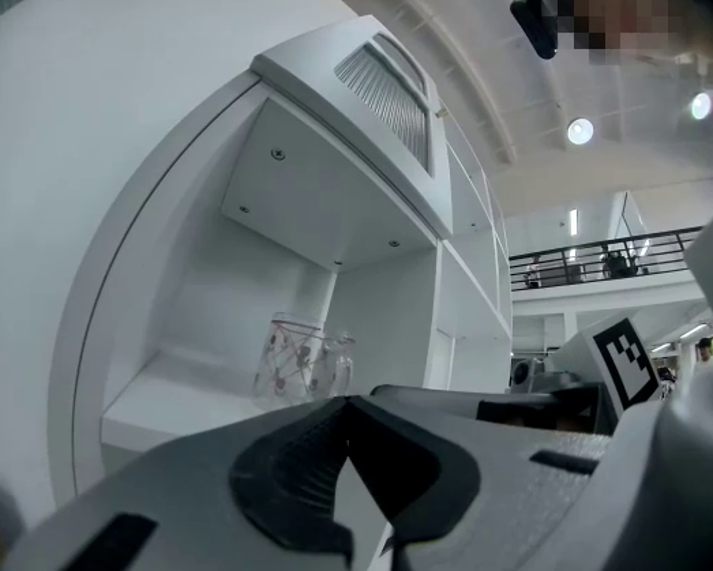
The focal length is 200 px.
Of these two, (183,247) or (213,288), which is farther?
(213,288)

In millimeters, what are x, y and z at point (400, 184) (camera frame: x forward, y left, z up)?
(219, -49, 113)

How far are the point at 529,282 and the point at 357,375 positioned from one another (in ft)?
16.387

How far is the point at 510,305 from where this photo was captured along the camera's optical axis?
0.753 metres

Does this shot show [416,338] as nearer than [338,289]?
Yes

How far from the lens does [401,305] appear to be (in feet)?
0.936

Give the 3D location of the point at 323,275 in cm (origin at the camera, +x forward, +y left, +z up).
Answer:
(43.6, 7.0, 2.1)

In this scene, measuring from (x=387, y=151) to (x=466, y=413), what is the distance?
0.231m

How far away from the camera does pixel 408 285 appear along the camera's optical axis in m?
0.291

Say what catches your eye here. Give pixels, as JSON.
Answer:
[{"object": "cup", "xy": [301, 357]}]

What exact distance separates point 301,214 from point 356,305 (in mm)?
174

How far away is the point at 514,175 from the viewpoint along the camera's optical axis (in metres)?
3.782

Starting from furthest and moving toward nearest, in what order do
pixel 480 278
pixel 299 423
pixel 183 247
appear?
pixel 480 278, pixel 183 247, pixel 299 423

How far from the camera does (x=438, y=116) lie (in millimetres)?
378

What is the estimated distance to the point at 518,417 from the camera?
0.080 meters

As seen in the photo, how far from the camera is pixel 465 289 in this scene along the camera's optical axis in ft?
1.360

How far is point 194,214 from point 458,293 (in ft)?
1.566

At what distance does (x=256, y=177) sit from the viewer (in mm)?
211
